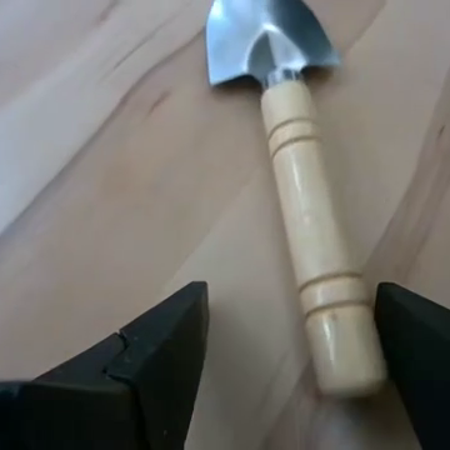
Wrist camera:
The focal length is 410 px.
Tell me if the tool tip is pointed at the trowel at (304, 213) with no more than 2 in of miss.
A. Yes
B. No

A. Yes

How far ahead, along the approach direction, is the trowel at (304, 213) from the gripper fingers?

1.6 cm

